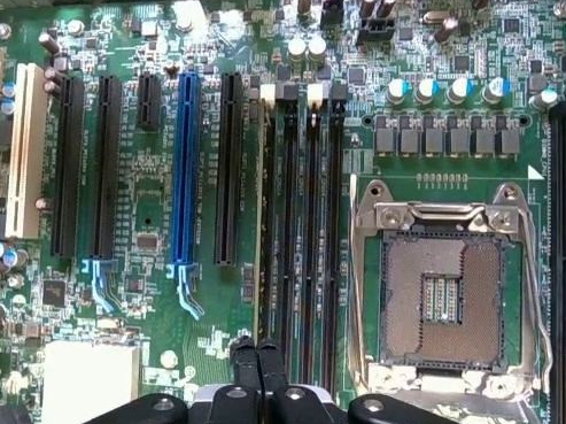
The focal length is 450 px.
would the empty processor socket be more than 10 cm across
1: Yes 2: No
2

Checking: how far is the motherboard from my camera right now?
1: 5 cm 2: 10 cm 3: 22 cm 4: 2 cm
3

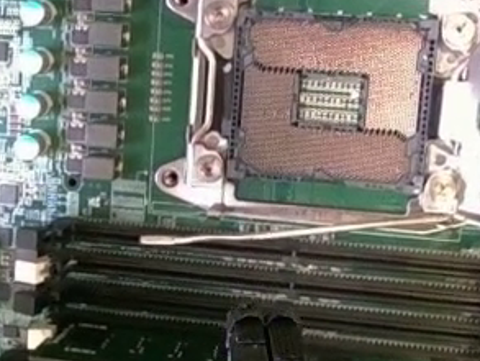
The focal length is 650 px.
Checking: how far is the empty processor socket from my camera right now?
1: 6 cm 2: 11 cm 3: 34 cm 4: 19 cm
4

